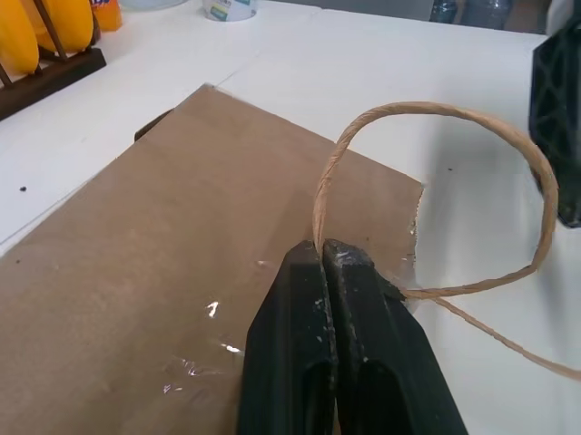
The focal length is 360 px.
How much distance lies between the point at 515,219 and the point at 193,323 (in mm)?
228

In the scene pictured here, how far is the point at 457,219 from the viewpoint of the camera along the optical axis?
235 millimetres

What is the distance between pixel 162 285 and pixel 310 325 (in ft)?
0.205

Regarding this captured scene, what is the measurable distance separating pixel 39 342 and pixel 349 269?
0.276ft

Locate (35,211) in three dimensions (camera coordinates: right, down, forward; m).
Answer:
(-0.180, -0.006, 0.250)

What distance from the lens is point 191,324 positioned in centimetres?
10.1

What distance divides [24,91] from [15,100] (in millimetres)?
12

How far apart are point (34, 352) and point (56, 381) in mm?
11

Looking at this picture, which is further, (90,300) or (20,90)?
(20,90)

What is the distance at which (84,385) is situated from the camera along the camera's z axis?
0.288ft

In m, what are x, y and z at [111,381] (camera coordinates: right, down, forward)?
(-0.045, 0.041, 0.089)

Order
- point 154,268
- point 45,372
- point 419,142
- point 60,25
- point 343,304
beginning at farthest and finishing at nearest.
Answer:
point 60,25
point 419,142
point 154,268
point 45,372
point 343,304

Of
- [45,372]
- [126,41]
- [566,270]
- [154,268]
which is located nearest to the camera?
[45,372]

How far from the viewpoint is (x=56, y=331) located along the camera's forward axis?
0.314 ft

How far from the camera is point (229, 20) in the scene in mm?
533

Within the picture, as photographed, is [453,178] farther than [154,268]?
Yes

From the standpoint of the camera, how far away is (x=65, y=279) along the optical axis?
105mm

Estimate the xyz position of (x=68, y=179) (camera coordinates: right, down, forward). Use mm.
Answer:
(-173, -31, 276)

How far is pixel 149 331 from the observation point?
3.88 inches

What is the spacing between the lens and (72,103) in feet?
1.198

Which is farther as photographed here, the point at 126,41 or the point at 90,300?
the point at 126,41

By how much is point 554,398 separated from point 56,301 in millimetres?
214

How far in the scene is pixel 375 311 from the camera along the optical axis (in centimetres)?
6.4
